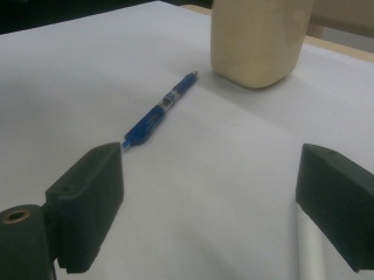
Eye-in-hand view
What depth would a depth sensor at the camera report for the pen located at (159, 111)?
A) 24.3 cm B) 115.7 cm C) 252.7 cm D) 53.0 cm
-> A) 24.3 cm
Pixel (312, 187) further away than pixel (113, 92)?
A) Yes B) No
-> B) No
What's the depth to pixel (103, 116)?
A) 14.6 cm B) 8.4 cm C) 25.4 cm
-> C) 25.4 cm
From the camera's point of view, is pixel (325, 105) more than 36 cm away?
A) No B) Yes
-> A) No
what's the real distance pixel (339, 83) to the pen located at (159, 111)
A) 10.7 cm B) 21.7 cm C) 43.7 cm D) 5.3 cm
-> B) 21.7 cm
